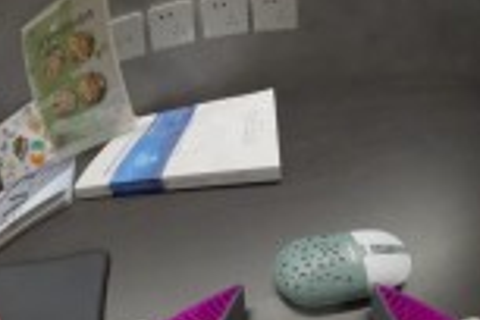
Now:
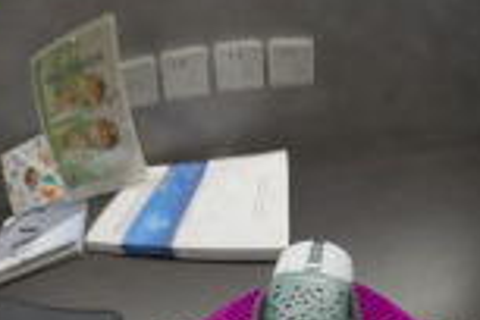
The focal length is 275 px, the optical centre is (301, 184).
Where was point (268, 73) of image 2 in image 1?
[252, 19]
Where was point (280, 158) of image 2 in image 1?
[267, 95]
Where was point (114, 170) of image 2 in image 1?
[102, 124]
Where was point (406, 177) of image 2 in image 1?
[392, 113]
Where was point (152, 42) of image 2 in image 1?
[139, 0]
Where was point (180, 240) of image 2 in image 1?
[169, 170]
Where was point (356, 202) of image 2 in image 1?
[344, 133]
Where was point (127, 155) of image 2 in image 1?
[115, 106]
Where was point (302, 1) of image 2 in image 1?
out of view
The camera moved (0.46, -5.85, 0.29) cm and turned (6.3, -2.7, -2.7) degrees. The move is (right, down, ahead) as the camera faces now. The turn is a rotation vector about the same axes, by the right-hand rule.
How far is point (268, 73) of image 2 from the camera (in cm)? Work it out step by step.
In image 1: (252, 19)
Lens distortion: too large to triangulate
Estimated depth: about 49.2 cm
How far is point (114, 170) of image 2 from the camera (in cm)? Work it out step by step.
In image 1: (102, 124)
Lens distortion: too large to triangulate
Estimated depth: about 41.1 cm
